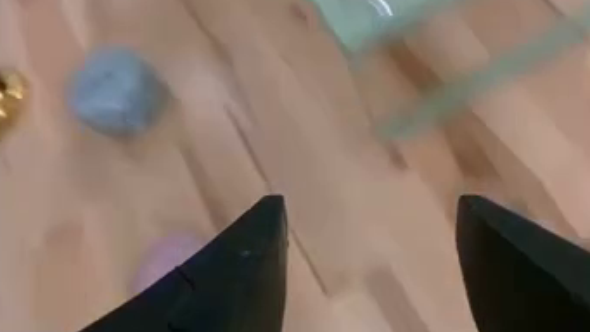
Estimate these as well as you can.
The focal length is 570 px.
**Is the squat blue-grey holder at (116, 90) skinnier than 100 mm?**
Yes.

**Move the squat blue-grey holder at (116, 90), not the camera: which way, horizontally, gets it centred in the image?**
right

